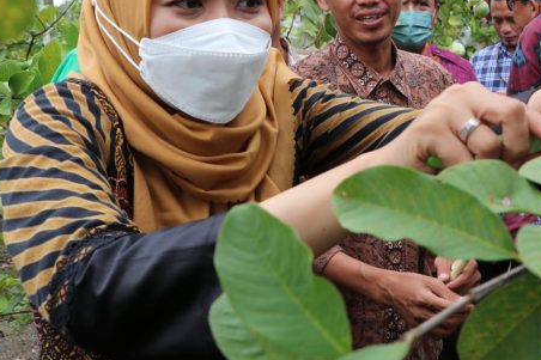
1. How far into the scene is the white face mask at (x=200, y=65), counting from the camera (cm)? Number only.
123.0
